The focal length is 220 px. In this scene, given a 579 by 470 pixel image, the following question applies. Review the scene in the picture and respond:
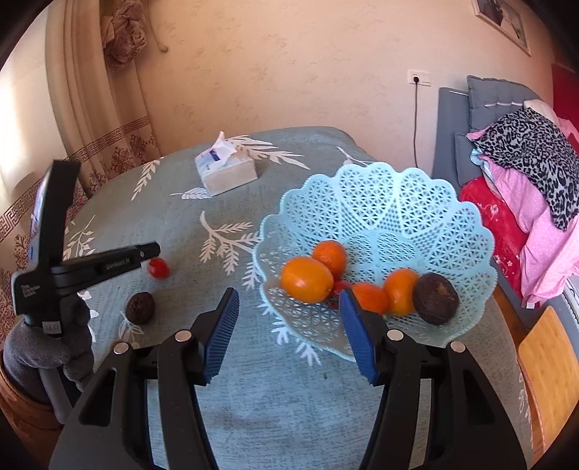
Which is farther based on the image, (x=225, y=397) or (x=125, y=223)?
(x=125, y=223)

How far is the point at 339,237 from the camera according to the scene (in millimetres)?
248

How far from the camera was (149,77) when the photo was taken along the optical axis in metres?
0.767

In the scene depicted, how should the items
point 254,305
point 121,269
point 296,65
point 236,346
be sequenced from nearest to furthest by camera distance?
1. point 121,269
2. point 236,346
3. point 254,305
4. point 296,65

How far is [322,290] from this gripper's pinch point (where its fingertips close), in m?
0.040

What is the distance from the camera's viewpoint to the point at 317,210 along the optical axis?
252 millimetres

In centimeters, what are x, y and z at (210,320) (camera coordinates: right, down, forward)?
(-3.2, 3.5, 8.6)

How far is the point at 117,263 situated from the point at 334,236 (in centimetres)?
21.9

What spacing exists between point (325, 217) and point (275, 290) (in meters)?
0.117

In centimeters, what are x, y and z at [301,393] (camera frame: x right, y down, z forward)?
(1.1, 11.8, 13.8)

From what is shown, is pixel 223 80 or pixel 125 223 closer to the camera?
pixel 125 223

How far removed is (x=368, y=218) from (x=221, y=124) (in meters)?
1.042

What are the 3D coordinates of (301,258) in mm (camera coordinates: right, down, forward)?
(12, 17, 176)

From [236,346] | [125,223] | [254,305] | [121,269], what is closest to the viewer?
[121,269]

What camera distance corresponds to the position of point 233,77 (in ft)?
2.846

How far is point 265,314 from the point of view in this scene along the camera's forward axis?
0.197 metres

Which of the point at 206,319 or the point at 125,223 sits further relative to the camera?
the point at 125,223

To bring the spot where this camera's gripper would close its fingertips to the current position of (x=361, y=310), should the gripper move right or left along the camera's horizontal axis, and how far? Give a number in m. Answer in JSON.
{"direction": "right", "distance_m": 0.032}

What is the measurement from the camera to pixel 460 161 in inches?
38.60

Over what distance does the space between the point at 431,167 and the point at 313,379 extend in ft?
5.337

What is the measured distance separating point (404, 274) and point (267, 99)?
3.599ft

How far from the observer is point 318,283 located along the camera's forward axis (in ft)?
0.525

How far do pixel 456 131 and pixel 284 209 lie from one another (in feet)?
4.701

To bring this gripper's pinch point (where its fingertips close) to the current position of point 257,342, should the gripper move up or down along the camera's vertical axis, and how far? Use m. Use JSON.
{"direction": "down", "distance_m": 0.054}

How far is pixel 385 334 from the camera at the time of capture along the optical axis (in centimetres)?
7.4

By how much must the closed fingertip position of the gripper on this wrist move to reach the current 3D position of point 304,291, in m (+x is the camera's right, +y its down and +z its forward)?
(0.012, 0.004, 0.032)

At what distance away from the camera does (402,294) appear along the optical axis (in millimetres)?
151
